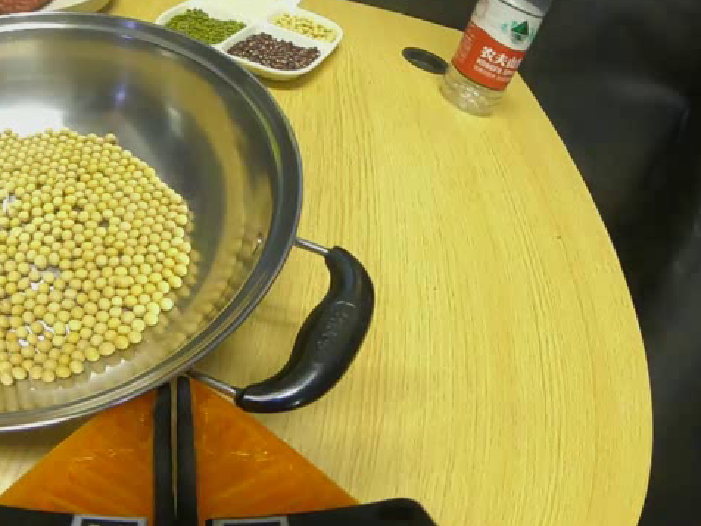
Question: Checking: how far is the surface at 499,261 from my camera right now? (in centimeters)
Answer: 32.0

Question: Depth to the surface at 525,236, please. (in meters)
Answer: 0.347

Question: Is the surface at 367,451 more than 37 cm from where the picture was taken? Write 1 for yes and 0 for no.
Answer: 0

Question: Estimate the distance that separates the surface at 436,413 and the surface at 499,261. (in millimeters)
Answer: 133

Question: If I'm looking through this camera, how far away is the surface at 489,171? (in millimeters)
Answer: 388

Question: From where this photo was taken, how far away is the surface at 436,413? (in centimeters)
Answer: 23.5

